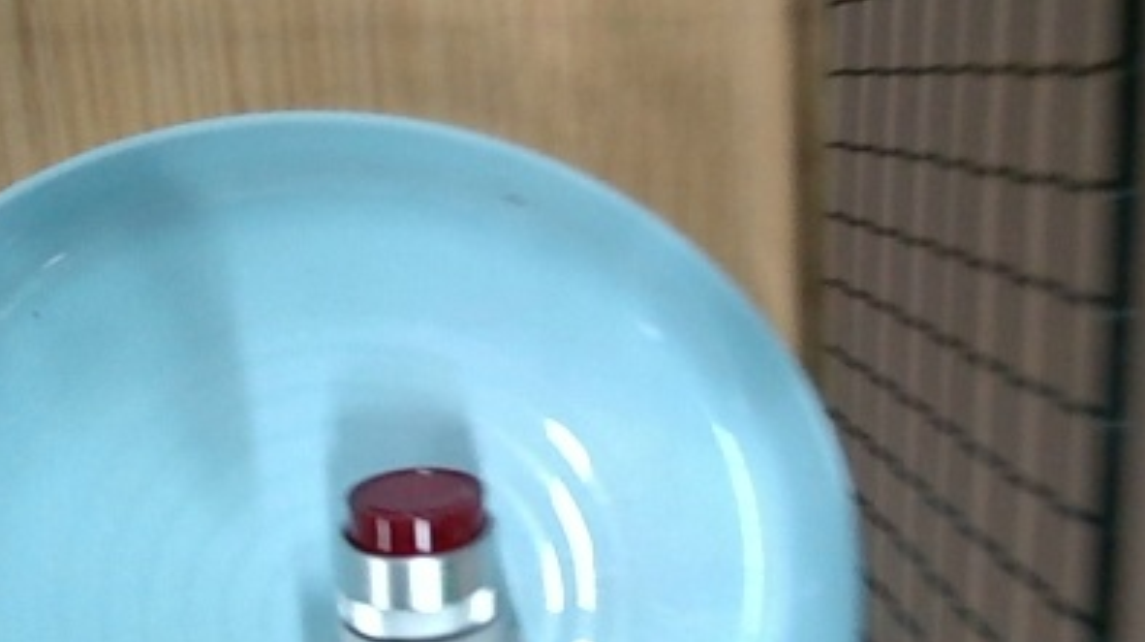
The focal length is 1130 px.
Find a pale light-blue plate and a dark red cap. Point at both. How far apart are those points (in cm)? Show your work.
Pale light-blue plate: at (45, 506), depth: about 19.3 cm
Dark red cap: at (402, 509), depth: about 18.5 cm
Gap across the image: about 6.4 cm
Depth gap = 19.3 - 18.5 = 0.8 cm
Total distance = sqrt(gap across the image^2 + depth gap^2) = sqrt(6.4^2 + 0.8^2) = 6.4 cm
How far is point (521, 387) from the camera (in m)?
0.202
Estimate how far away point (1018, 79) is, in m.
0.375
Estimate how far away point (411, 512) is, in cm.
18.4
